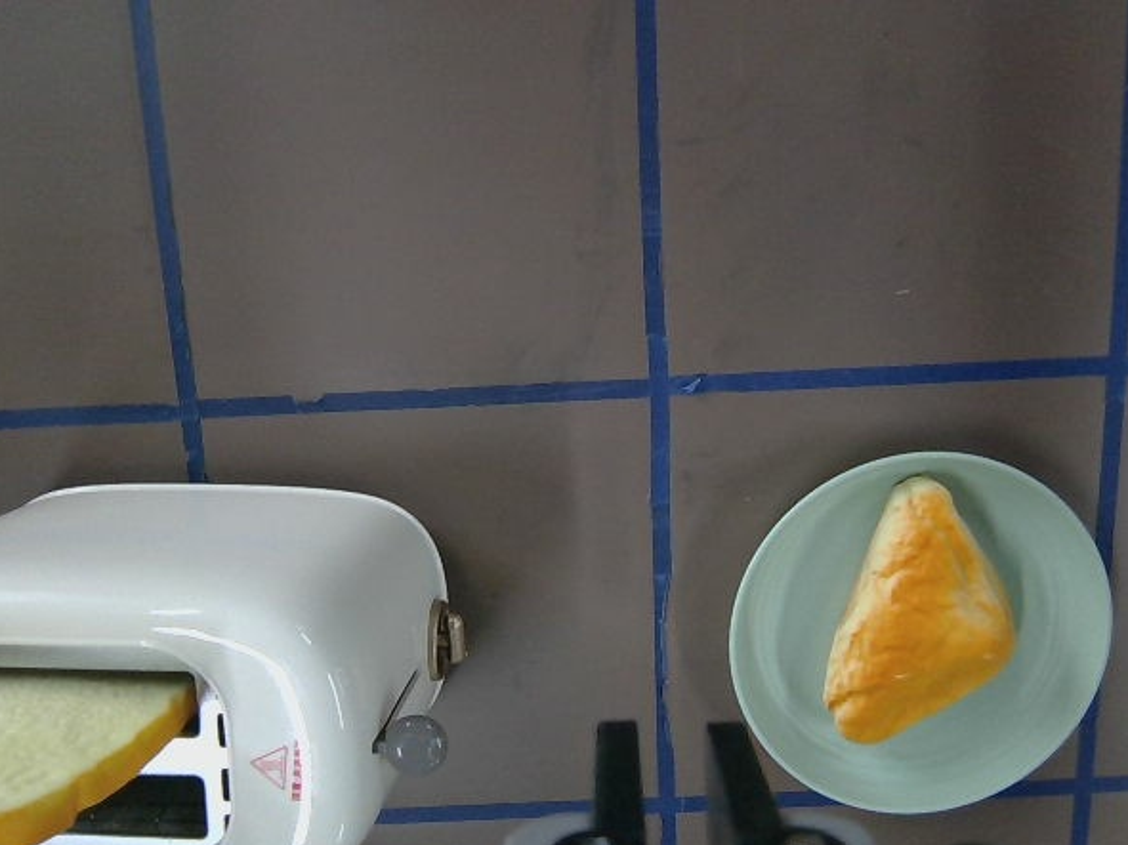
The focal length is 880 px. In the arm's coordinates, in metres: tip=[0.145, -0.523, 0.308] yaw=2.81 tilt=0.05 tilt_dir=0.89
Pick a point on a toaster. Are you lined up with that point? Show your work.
Toaster: at (220, 573)
Where the gripper would land: (638, 487)
Error right in the picture ≈ -0.157 m
Error up in the picture ≈ -0.004 m
Picture right, in the arm's axes = (cos(yaw), sin(yaw)) = (cos(2.81), sin(2.81)) = (-0.946, 0.326)
Picture up, in the arm's axes = (-sin(yaw), cos(yaw)) = (-0.326, -0.946)
Move = error right × picture right + error up × picture up = -0.157 × (-0.946, 0.326) + (-0.004) × (-0.326, -0.946) = (0.150, -0.047) m
Target = tip + move = (0.145, -0.523) + (0.150, -0.047) = (0.295, -0.570) m
Length of the move = √(0.150² + (-0.047)²) = 0.157 m
Lined up (within 0.02 m)? 0.157 ≥ 0.02, so no
